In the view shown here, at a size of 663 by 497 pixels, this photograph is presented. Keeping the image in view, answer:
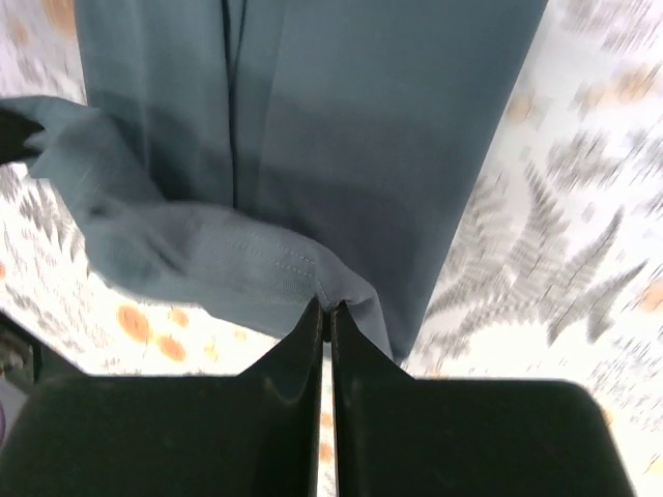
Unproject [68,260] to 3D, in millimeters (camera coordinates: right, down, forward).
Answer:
(-226, 6, 347)

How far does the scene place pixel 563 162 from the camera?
0.179m

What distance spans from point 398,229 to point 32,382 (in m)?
0.482

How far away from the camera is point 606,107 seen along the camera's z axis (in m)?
0.165

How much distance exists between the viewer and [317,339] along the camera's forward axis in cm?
10.4

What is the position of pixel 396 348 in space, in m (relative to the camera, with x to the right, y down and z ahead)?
(0.039, 0.057, 0.245)

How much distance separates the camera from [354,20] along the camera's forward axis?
18.2cm

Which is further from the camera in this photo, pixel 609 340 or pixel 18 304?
pixel 18 304

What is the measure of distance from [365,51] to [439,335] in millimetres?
159

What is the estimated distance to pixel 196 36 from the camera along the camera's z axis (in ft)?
0.690

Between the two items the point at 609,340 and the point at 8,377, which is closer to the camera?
the point at 609,340

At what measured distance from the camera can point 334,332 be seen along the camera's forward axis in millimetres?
109

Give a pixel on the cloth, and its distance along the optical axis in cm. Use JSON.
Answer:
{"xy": [342, 104], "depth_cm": 20.1}

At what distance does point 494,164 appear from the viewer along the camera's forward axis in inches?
7.46

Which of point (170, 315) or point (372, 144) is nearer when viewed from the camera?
point (372, 144)

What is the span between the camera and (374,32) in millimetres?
181

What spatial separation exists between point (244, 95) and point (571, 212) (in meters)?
0.174

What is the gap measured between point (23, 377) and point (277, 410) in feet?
1.868
